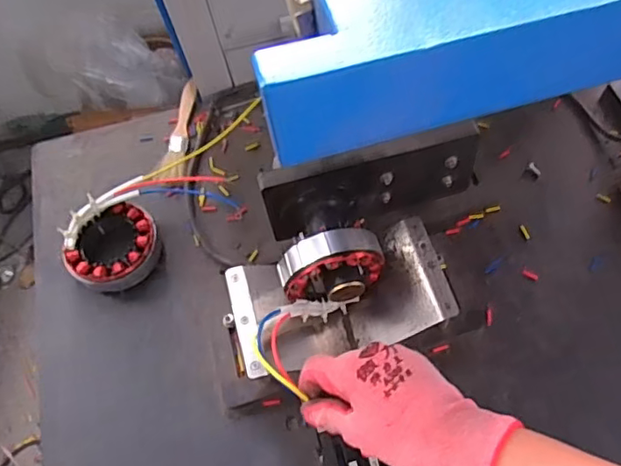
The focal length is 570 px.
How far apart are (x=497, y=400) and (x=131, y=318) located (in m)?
0.35

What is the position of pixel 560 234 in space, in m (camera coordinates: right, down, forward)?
(0.254, 0.001, 0.562)

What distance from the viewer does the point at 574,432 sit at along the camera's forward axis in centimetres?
47.2

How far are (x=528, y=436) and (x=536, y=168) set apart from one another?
0.35 metres

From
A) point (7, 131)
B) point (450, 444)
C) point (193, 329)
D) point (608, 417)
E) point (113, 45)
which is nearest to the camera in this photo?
point (450, 444)

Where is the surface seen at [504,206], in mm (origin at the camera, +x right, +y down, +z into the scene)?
(204, -28, 582)

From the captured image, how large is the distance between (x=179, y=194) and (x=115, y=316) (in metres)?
0.14

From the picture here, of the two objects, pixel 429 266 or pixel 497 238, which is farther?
pixel 497 238

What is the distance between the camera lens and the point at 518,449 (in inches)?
12.34

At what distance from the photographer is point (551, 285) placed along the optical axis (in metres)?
0.54

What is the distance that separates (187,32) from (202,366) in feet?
1.07

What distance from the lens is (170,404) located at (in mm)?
508

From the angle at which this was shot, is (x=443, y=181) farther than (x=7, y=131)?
No

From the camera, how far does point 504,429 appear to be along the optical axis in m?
0.32

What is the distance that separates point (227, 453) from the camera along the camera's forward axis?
19.26 inches

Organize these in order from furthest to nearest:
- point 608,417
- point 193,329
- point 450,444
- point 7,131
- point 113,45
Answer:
point 7,131
point 113,45
point 193,329
point 608,417
point 450,444

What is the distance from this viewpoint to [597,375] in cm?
48.8

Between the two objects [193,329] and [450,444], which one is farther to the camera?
[193,329]

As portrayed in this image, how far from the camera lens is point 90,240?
59.1 centimetres

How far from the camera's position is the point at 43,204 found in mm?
633

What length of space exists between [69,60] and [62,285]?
2.812 feet

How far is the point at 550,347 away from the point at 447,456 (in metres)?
0.23

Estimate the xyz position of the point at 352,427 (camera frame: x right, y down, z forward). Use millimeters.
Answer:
(28, 128, 375)
